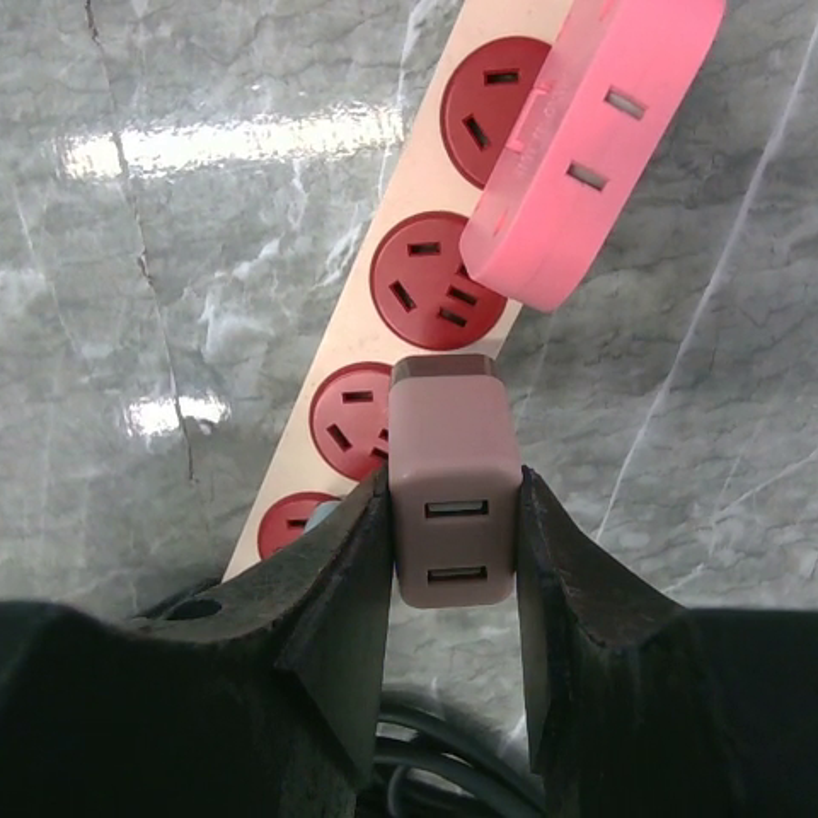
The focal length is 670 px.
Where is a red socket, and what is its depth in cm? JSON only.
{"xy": [368, 421], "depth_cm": 18.9}
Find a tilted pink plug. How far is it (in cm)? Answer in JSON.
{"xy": [595, 138], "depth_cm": 12.2}
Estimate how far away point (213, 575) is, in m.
0.245
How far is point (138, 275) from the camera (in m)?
0.211
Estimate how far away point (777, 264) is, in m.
0.200
